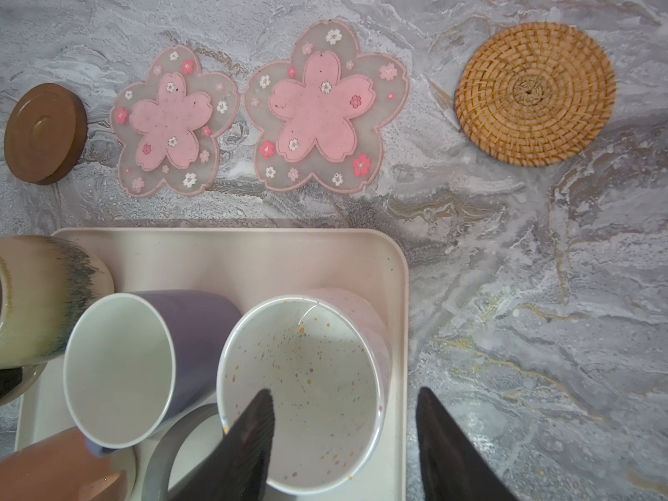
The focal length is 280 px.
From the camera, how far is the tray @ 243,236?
25.9 cm.
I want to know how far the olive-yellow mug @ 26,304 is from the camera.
21.1 cm.
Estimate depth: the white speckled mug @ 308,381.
22.7 cm.
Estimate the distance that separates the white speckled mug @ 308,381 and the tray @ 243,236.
12.9 cm.
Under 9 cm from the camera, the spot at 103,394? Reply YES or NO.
NO.
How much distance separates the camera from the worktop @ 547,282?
20.1 cm.
